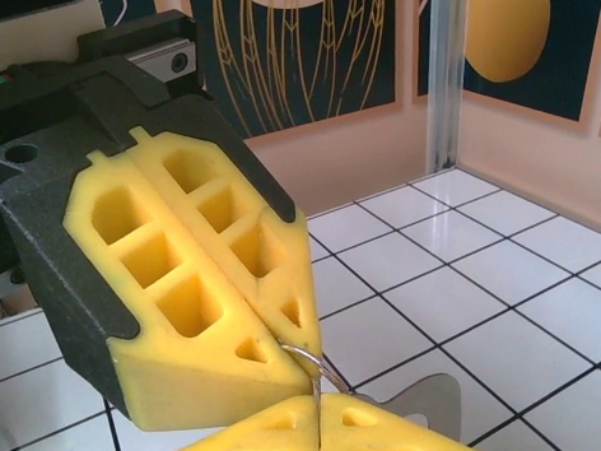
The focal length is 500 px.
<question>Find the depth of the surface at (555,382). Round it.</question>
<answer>0.43 m</answer>
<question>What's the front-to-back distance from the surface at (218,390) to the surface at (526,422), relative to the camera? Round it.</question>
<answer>0.31 m</answer>
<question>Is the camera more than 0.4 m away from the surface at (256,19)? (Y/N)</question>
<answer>Y</answer>
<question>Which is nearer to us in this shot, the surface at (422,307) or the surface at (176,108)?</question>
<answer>the surface at (176,108)</answer>
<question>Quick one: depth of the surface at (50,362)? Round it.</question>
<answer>0.52 m</answer>
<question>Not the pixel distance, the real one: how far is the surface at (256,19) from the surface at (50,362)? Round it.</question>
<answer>0.48 m</answer>
